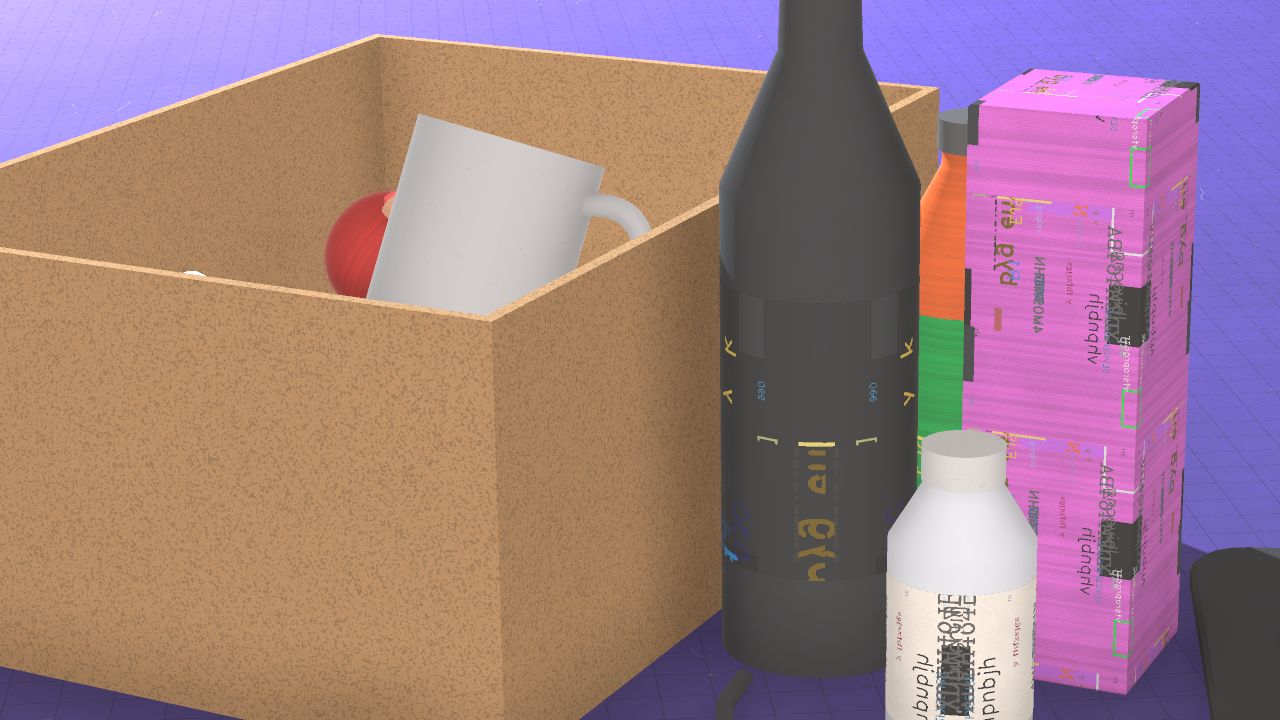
Which is at a greater distance from the camera, the bottle at (961, 589) or the mug at (486, 220)?
=> mug
What is the depth value of the box at (1086, 349) (cm)? Digits only.
=> 111.9
What distance separates the mug at (486, 220) from the box at (1086, 349) (cm)? Digits only.
=> 27.5
Which has more distance from the camera: the spot at pixel (949, 622) or the spot at pixel (260, 225)?
=> spot at pixel (260, 225)
Is the spot at pixel (737, 398) in excess of 50 cm from the lens? Reply YES or NO.
=> YES.
In terms of depth, which comes first from the camera: the spot at pixel (94, 140) or the spot at pixel (1143, 153)?
=> spot at pixel (1143, 153)
Tell me the distance from the camera to the spot at pixel (659, 575). I need it in cm. Digits only.
=> 118.4
